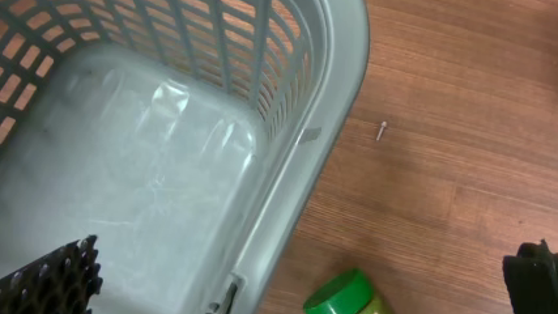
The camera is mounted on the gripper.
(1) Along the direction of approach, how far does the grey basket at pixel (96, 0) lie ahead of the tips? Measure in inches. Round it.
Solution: 11 in
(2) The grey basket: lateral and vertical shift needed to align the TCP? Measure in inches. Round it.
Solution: 7 in to the left / 0 in up
